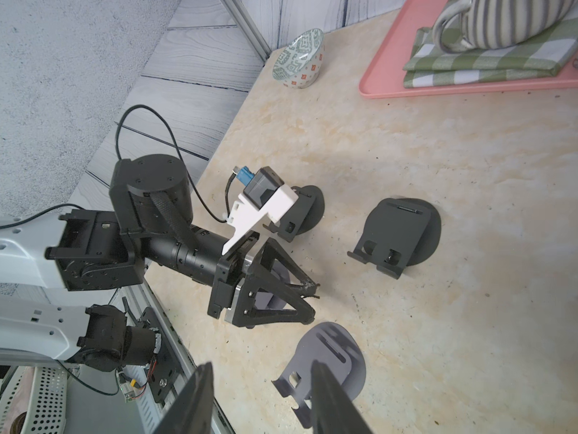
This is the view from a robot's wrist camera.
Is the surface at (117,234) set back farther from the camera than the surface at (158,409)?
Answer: no
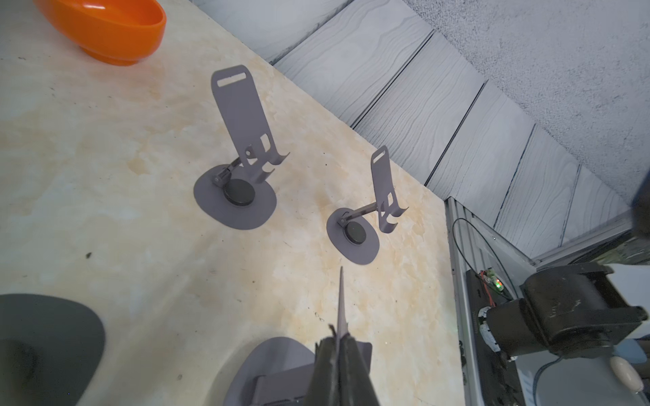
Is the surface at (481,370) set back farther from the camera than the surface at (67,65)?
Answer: yes
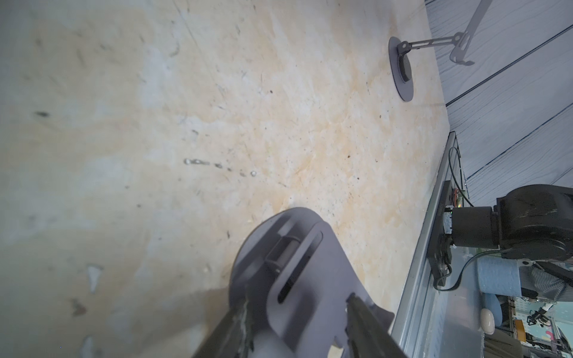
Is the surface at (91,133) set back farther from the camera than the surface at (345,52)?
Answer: no
